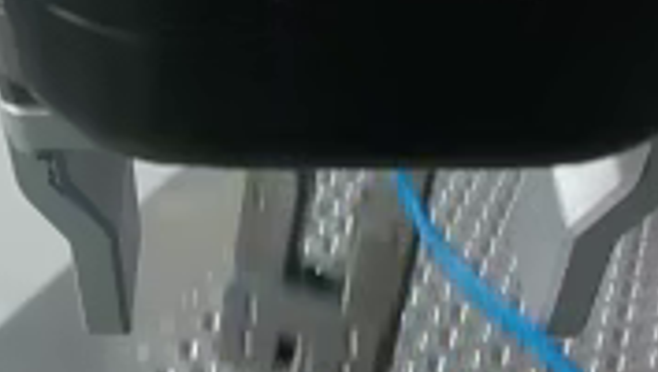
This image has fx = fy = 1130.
What's the front-to-back distance from the forked clip at (x=321, y=284) to the spot at pixel (x=20, y=269), relative to the camera? (in cm) Answer: Approx. 129.0 cm
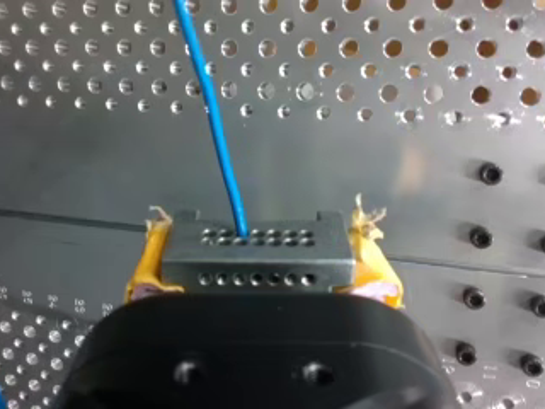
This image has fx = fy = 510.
What's the front-to-back distance from the connector at (x=254, y=256) to the worktop at (x=24, y=171), relative to the camera? (in cm) Answer: Approx. 19.6 cm
